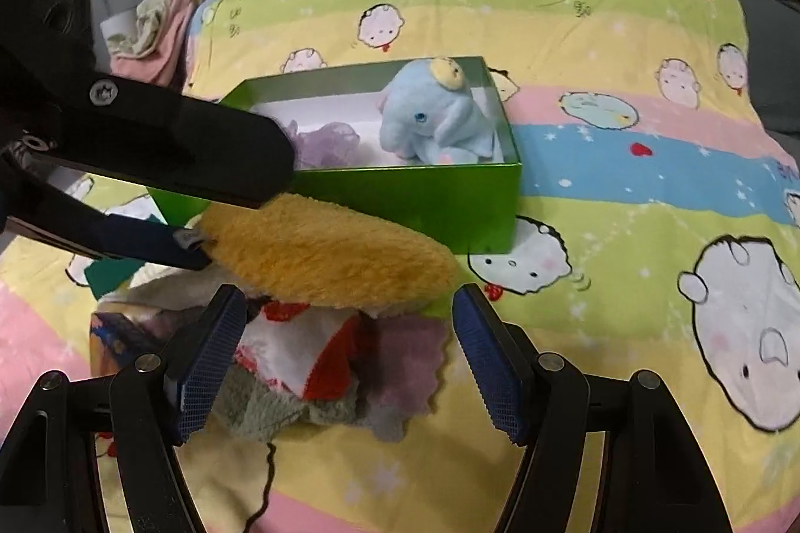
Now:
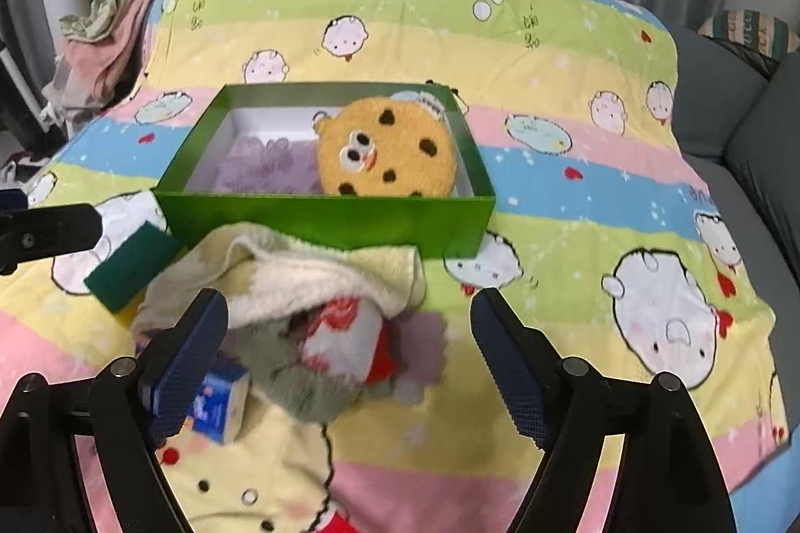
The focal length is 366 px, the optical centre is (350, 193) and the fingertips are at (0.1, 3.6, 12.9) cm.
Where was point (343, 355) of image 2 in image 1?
[278, 354]
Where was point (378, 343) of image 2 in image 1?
[331, 345]
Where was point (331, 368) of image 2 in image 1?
[260, 369]
